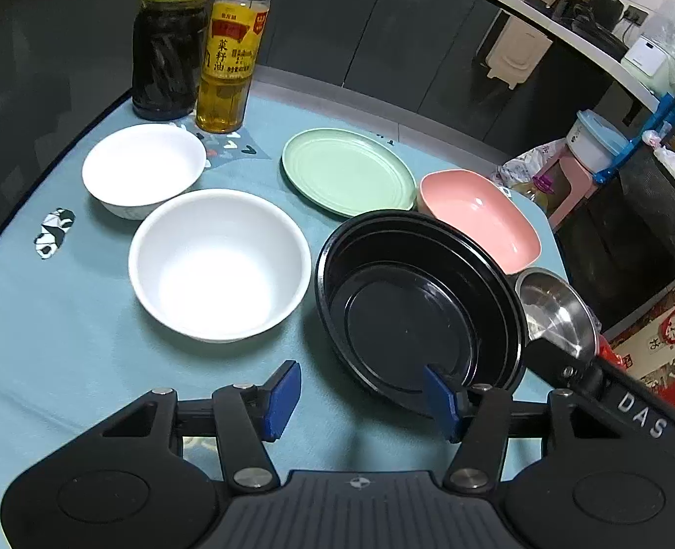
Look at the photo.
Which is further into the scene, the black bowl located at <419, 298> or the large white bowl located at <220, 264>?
It would be the black bowl.

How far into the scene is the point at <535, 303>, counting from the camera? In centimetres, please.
That's 34.2 cm.

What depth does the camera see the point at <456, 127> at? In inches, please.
57.7 in or so.

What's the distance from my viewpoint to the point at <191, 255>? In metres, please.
Maybe 0.247 m.

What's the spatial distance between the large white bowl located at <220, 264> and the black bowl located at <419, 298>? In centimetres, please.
I'd say 15.9 cm.

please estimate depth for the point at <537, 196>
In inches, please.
It's roughly 39.6 in from the lens.

